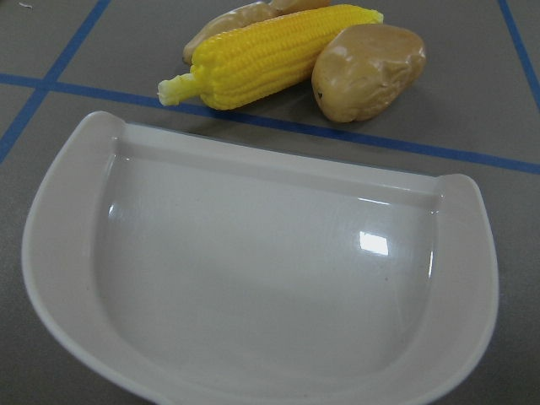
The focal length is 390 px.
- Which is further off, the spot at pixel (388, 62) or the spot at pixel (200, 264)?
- The spot at pixel (388, 62)
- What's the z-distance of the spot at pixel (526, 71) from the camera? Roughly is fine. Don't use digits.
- Thirty-six centimetres
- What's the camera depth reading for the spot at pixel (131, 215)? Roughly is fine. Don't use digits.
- Twenty-four centimetres
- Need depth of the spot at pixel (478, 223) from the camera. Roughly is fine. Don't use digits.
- Twenty-five centimetres
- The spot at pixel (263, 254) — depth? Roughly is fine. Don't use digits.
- Twenty-three centimetres
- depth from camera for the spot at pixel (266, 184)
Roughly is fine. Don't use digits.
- Twenty-six centimetres
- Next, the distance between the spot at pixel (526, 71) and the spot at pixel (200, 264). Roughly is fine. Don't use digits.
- Thirty-four centimetres
